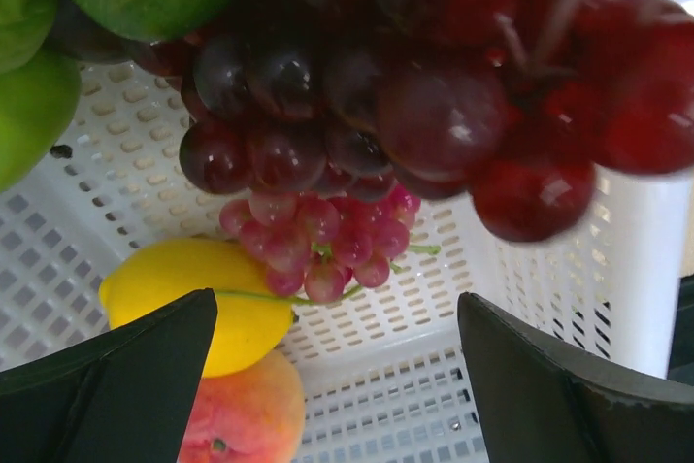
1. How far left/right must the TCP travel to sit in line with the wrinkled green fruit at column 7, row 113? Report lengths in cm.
Left 9.8 cm.
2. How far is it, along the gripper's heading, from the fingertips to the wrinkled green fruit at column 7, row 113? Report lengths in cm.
3.0 cm.
